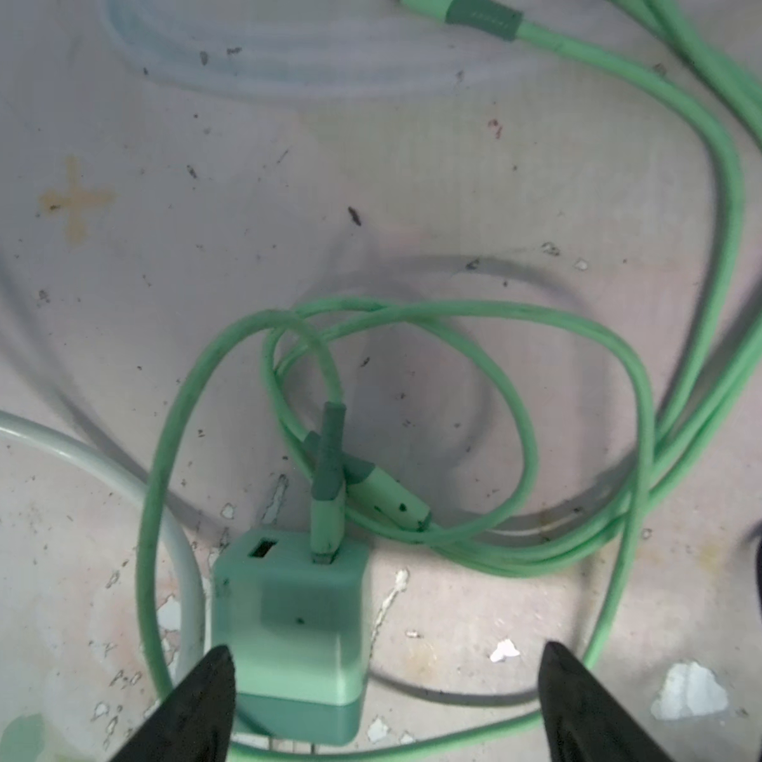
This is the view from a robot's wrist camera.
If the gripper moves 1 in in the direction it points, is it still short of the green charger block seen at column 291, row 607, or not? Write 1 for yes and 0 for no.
0

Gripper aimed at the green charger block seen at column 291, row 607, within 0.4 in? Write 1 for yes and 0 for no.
0

